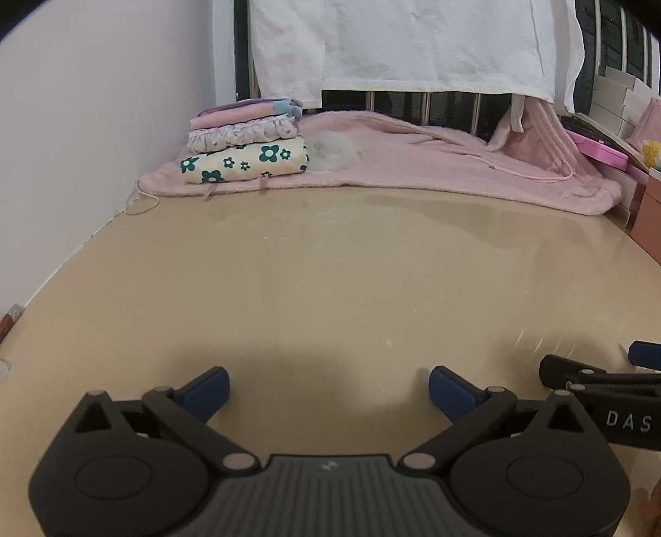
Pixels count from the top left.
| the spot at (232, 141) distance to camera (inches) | 13.3 |
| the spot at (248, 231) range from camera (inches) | 11.3 |
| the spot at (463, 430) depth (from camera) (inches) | 2.8 |
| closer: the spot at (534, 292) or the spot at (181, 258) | spot at (534, 292) |
